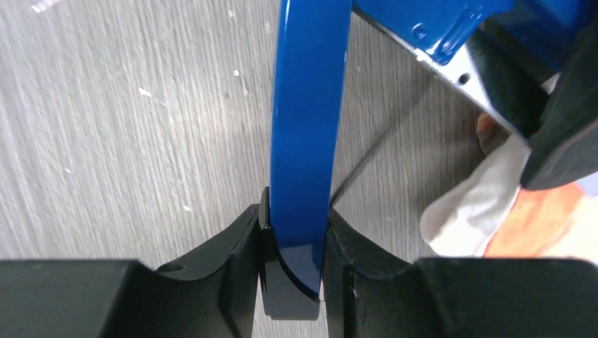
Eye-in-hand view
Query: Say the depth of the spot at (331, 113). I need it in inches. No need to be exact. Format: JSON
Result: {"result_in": 3}
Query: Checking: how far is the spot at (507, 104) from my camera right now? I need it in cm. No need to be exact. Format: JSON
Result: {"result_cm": 11}
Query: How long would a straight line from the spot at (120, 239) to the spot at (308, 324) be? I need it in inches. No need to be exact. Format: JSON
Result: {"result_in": 6}
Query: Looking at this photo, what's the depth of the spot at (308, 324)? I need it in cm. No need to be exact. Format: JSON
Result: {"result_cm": 23}
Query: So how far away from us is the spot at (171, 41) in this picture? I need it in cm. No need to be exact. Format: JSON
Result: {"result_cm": 18}
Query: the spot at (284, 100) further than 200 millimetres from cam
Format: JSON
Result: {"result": false}
